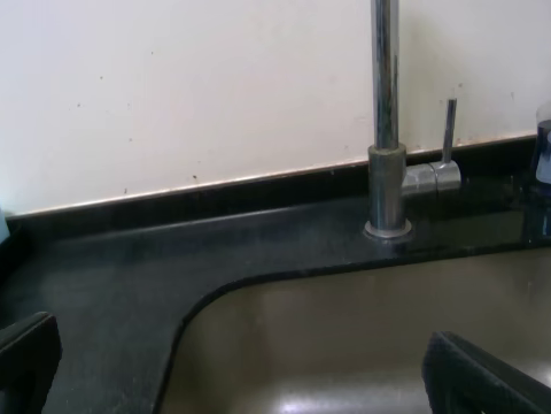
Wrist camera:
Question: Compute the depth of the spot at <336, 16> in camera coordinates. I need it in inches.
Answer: 16.5 in

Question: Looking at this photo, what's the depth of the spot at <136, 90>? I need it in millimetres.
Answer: 446 mm

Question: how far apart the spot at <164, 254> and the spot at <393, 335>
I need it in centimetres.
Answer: 26.6 cm

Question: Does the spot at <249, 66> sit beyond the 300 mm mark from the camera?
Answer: yes

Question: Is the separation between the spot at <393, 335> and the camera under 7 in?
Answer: no

